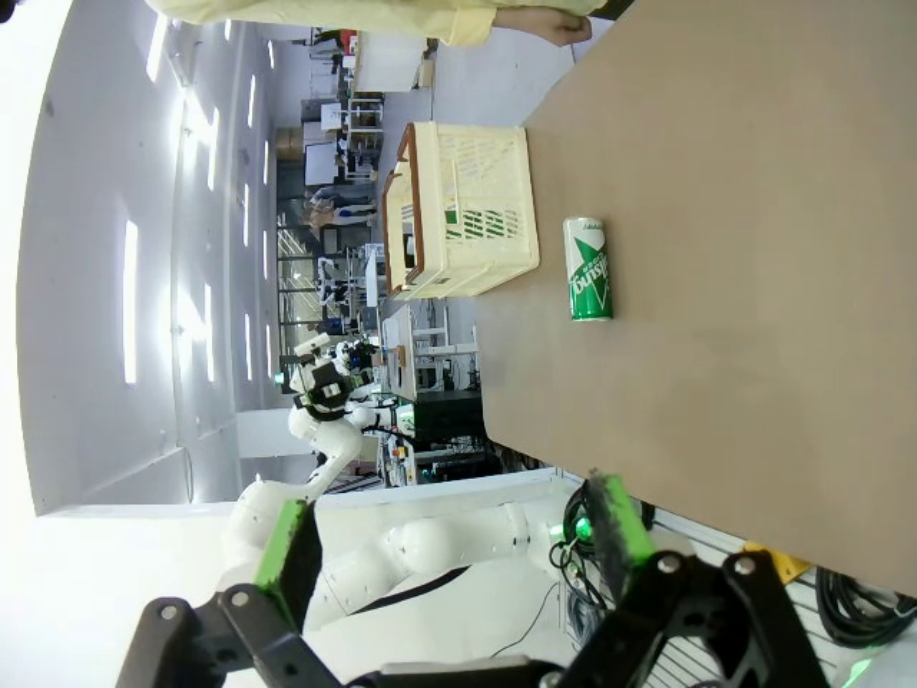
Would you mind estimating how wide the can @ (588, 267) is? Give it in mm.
53

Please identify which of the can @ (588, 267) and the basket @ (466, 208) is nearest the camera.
can

